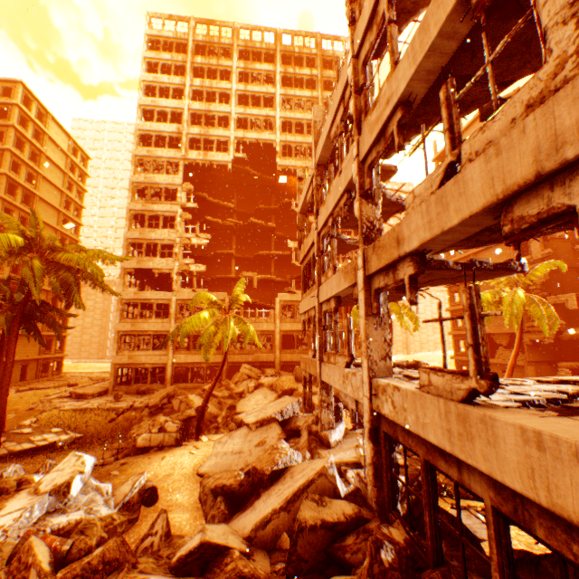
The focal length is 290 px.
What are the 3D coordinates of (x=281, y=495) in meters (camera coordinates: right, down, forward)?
(-0.18, 4.82, 6.78)

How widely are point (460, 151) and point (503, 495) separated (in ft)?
14.0

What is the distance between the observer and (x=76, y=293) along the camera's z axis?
15.6m

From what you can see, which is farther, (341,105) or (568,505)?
(341,105)

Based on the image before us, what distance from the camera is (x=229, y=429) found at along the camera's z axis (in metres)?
17.9

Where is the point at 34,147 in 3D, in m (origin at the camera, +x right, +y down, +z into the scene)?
(-33.29, -18.51, 37.84)

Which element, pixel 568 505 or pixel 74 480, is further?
pixel 74 480

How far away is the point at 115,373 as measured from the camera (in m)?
26.4

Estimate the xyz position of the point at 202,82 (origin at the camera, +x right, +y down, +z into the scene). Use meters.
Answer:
(-9.80, -23.21, 32.50)

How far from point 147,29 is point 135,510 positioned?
45063 millimetres

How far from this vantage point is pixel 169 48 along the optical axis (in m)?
34.5

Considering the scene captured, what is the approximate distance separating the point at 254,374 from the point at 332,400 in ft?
52.8

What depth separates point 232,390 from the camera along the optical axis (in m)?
22.8

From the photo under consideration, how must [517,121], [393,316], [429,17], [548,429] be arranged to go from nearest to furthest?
[548,429]
[517,121]
[429,17]
[393,316]

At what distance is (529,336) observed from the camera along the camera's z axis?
88.4 ft

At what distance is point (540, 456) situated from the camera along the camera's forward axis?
2.67 meters

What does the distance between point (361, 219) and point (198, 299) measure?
1342 cm

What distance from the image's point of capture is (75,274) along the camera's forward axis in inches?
630

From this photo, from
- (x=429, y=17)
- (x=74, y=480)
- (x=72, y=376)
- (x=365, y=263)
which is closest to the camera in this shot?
(x=429, y=17)

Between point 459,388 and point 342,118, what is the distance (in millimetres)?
9019

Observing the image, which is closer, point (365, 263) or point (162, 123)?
point (365, 263)

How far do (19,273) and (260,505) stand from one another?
44.0m

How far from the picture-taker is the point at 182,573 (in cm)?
493
